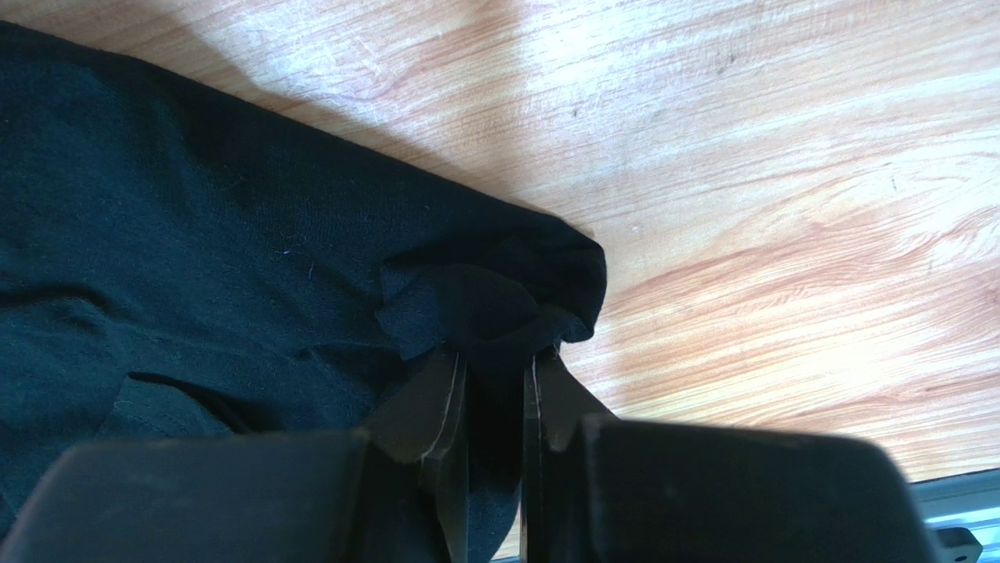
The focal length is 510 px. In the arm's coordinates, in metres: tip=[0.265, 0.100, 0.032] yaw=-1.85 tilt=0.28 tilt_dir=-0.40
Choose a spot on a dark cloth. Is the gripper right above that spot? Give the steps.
Dark cloth: at (244, 264)
Where the gripper would land: (491, 337)
Gap right in the image ≈ -0.072 m
Gap up in the image ≈ 0.021 m
Image right, in the arm's axes = (cos(yaw), sin(yaw)) = (cos(-1.85), sin(-1.85)) = (-0.276, -0.961)
Image up, in the arm's axes = (-sin(yaw), cos(yaw)) = (0.961, -0.276)
Move = gap right · image right + gap up · image up = -0.072 · (-0.276, -0.961) + 0.021 · (0.961, -0.276) = (0.040, 0.063) m
New position = tip + move = (0.265, 0.100) + (0.040, 0.063) = (0.305, 0.163) m
Length of the move = √(0.040² + 0.063²) = 0.075 m
Lined up (within 0.02 m)? 0.075 ≥ 0.02, so no
